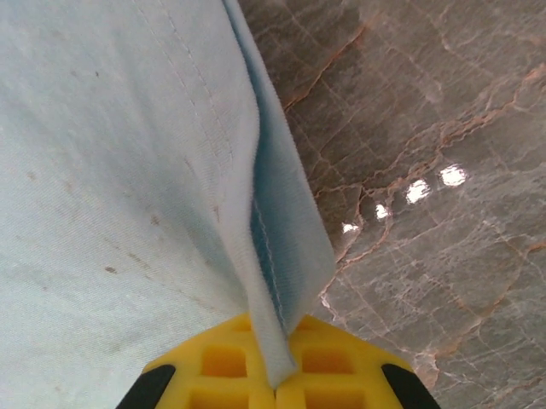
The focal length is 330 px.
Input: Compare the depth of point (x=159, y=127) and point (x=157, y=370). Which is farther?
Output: point (x=159, y=127)
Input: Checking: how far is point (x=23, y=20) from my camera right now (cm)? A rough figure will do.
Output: 8
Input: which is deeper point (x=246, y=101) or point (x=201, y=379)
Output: point (x=246, y=101)
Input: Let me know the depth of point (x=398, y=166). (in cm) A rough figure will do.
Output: 9
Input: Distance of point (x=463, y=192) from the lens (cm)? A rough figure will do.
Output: 10
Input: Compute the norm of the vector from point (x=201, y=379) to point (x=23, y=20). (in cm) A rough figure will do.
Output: 10
